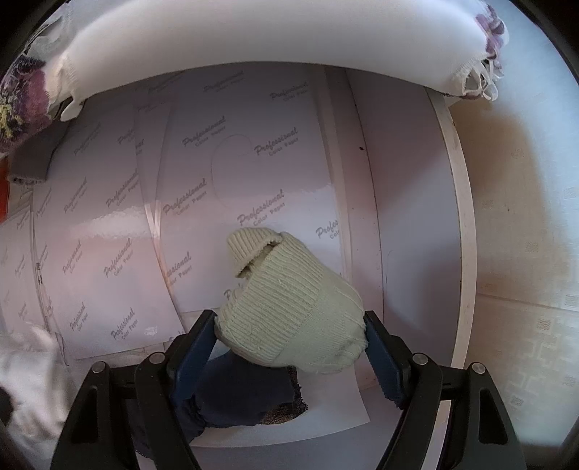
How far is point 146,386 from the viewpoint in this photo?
5.4 cm

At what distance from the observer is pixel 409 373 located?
65 mm

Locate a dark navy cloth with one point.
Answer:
[238, 401]

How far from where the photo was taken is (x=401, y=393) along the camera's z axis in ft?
0.202
